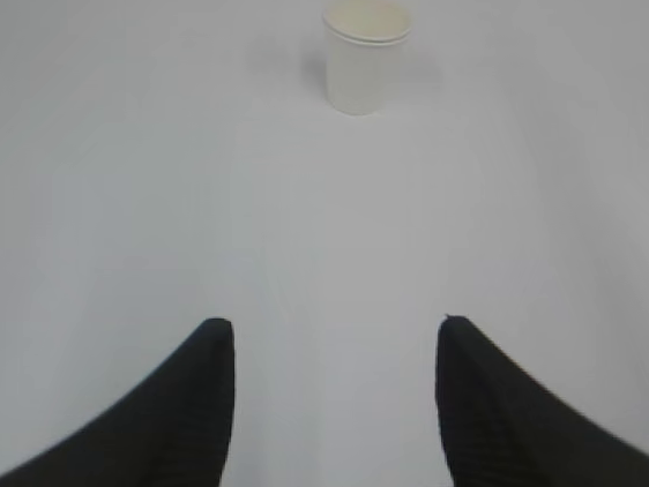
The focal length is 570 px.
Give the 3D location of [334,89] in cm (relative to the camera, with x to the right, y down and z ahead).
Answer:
(0.9, -13.8, 50.1)

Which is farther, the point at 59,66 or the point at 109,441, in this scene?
the point at 59,66

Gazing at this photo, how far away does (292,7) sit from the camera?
1.973 ft

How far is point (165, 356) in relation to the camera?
0.36 metres

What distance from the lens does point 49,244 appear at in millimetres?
404

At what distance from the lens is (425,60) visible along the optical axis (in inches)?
22.27

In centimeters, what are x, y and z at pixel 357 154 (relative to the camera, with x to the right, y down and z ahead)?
(2.8, -7.7, 48.3)

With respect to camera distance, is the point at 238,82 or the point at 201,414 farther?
the point at 238,82

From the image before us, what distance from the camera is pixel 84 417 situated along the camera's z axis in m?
0.34

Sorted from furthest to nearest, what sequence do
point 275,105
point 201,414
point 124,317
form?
point 275,105
point 124,317
point 201,414

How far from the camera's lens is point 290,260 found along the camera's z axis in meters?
0.41

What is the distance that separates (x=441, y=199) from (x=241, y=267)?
0.564 ft

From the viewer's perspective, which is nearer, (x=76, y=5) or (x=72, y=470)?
(x=72, y=470)

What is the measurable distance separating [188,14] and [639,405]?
52.2 centimetres

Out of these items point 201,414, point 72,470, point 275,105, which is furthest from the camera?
point 275,105

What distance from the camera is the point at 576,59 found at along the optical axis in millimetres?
587

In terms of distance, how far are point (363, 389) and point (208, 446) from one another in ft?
0.90

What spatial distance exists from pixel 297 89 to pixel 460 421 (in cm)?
46.2

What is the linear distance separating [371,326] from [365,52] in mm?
219

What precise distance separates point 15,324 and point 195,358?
319 millimetres

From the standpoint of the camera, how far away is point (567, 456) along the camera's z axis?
73 millimetres

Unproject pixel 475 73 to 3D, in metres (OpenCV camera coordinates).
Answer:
(0.151, -0.170, 0.561)

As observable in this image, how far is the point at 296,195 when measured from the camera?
0.45 m
